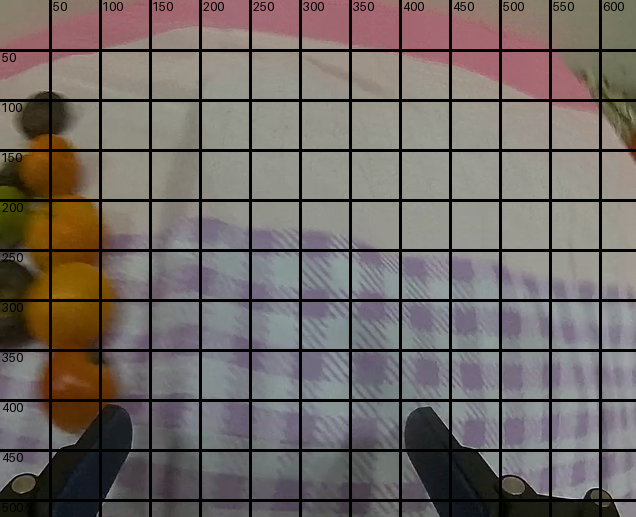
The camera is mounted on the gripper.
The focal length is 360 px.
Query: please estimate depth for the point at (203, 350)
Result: about 0.126 m
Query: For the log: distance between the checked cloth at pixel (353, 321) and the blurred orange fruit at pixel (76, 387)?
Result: about 0.111 m
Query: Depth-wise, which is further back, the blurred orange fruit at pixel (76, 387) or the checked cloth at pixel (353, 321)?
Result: the checked cloth
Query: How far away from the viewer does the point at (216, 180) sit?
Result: about 0.169 m
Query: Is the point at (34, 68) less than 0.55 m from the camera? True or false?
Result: true
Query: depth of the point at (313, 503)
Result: about 0.109 m
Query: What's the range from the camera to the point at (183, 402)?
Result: about 0.116 m
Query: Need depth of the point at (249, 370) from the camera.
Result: about 0.130 m
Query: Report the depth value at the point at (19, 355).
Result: about 0.118 m
